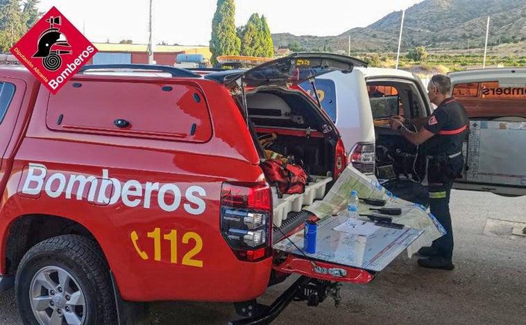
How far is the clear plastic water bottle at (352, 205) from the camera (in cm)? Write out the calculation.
Opposite edges: (353, 190), (352, 217)
Physical size: about 21.4 cm
Size in the image = sqrt((353 - 352)^2 + (217 - 190)^2) = 27 px
Focal length: about 530 px
Depth = focal length * physical size / size in the image = 530 * 21.4 / 27 = 420.1 cm
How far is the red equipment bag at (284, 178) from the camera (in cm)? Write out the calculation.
Opposite edges: (260, 165), (307, 181)
Physical size: about 33.8 cm
Size in the image = sqrt((307 - 260)^2 + (181 - 165)^2) = 50 px
Depth = focal length * physical size / size in the image = 530 * 33.8 / 50 = 358.3 cm
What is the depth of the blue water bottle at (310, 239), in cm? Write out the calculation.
Opposite edges: (311, 220), (309, 254)
Physical size: about 20.2 cm
Size in the image = sqrt((311 - 309)^2 + (254 - 220)^2) = 34 px
Depth = focal length * physical size / size in the image = 530 * 20.2 / 34 = 314.9 cm
